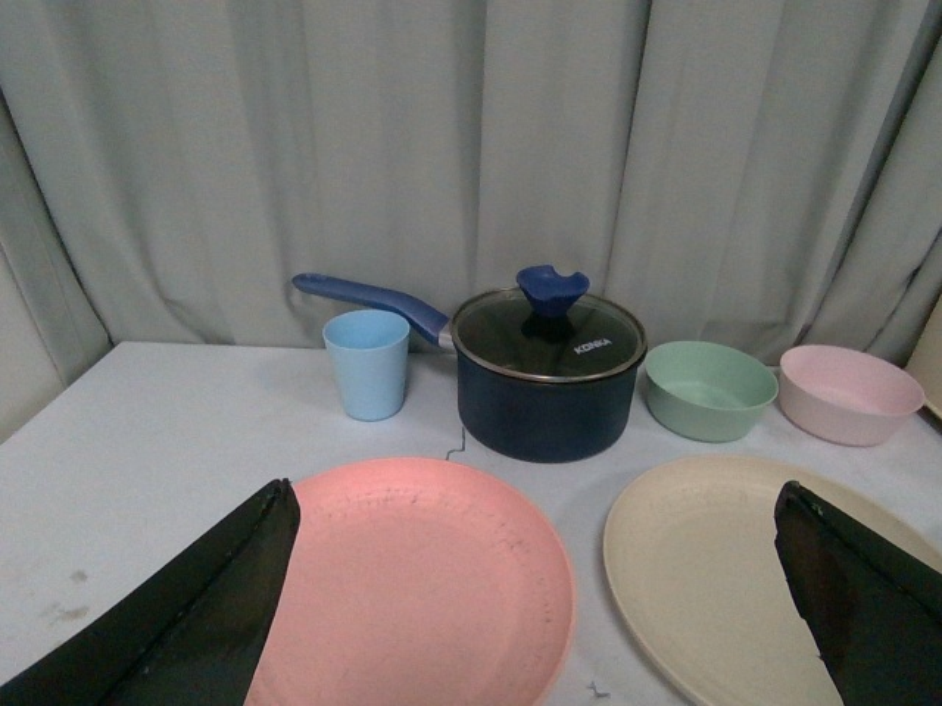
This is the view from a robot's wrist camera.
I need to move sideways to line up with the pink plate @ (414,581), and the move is 5 cm to the left.
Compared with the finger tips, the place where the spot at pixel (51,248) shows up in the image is higher.
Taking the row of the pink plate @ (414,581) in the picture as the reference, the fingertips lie above it.
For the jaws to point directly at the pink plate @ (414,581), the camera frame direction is down.
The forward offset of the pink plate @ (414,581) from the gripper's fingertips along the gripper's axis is 19 cm.
